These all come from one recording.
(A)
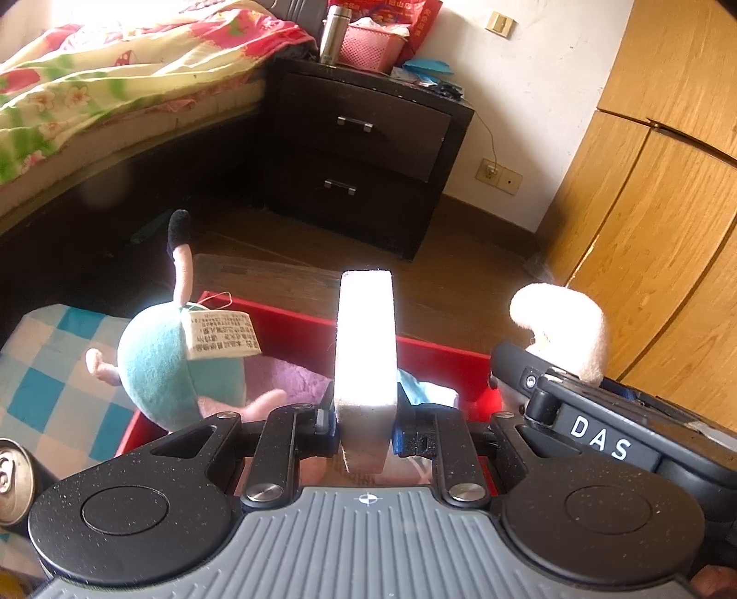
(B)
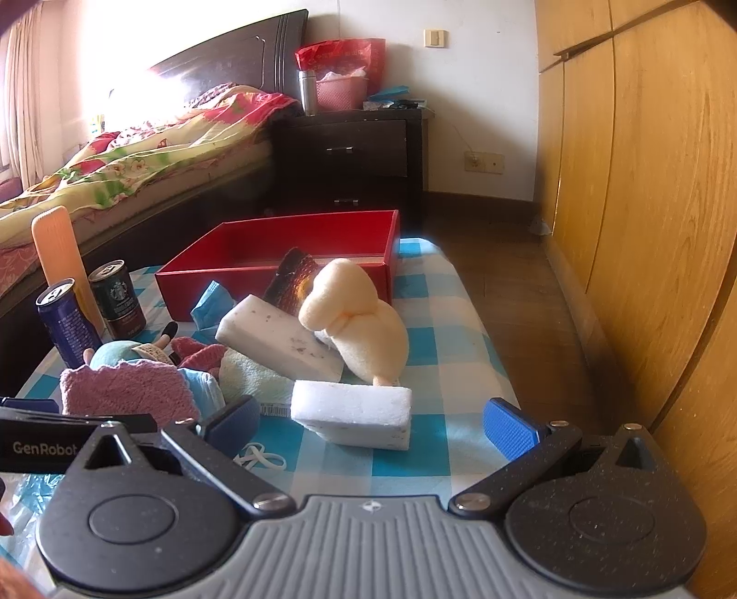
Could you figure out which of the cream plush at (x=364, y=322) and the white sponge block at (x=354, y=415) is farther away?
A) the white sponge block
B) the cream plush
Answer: B) the cream plush
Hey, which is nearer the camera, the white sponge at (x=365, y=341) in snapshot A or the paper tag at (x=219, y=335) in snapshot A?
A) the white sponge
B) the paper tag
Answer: A) the white sponge
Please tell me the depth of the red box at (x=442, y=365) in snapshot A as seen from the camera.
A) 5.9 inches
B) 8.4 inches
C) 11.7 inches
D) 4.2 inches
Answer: C) 11.7 inches
